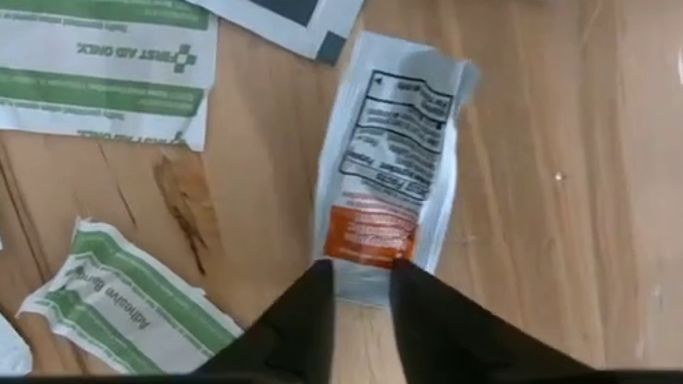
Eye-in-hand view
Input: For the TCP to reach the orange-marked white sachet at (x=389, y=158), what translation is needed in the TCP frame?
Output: Shift 0.1 inches right, 1.2 inches up and 0.1 inches back.
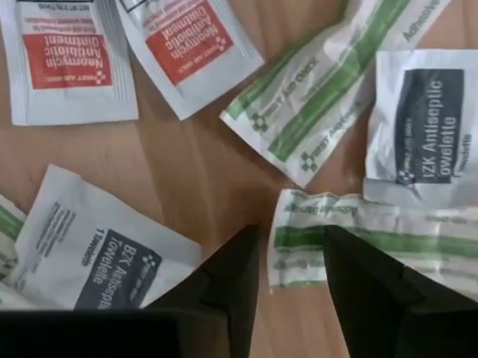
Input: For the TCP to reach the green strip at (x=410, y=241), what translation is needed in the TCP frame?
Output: Shift 1.6 inches right, 0.2 inches down and 0.2 inches forward.
